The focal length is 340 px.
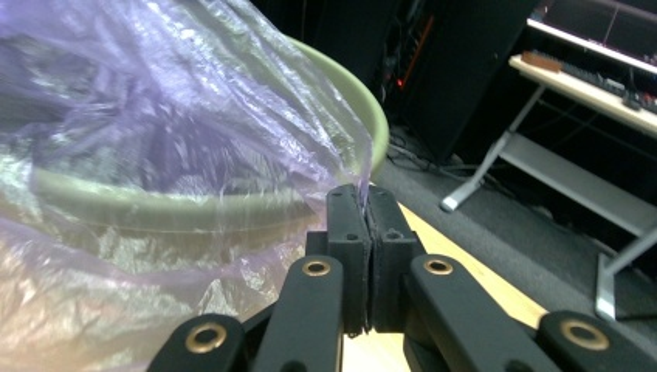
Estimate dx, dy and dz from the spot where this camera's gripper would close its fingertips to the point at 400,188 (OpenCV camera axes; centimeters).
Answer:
(36.4, 0.5, 161.5)

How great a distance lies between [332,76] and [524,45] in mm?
1642

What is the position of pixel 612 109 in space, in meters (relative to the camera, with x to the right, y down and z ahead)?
(0.978, -0.263, 1.147)

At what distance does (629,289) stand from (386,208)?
2.11 m

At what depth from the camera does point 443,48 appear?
5.725 ft

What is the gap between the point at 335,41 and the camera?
1.48 m

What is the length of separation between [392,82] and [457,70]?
1.384ft

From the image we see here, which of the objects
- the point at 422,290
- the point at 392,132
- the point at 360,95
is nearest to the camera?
the point at 422,290

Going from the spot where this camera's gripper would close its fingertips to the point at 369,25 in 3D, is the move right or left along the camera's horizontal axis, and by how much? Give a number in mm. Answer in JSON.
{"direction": "right", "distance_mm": 170}

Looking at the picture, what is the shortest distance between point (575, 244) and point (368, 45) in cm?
151.2

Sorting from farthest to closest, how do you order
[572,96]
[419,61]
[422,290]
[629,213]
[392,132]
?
[392,132] → [419,61] → [629,213] → [572,96] → [422,290]

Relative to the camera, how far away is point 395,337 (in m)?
0.32

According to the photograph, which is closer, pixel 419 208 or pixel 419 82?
pixel 419 208

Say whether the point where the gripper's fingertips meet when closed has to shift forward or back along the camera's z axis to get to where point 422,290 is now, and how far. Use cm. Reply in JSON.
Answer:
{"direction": "back", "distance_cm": 4.9}

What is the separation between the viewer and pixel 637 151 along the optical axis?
1540mm

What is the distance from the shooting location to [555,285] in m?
1.48

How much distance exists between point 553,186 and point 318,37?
1360mm

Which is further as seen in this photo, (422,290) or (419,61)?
(419,61)

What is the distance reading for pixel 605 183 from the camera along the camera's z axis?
1.59 m

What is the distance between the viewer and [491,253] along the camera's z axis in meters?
1.53

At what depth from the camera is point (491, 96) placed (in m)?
1.69

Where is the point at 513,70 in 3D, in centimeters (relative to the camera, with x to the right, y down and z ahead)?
(87.7, -54.5, 158.1)

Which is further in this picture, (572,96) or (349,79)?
(572,96)

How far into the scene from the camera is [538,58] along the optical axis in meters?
1.29

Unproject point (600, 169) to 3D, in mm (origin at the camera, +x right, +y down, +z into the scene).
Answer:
(1345, -80, 1649)

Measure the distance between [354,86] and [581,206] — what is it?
2075mm

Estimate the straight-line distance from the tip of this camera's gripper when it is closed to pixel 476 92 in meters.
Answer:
1.63
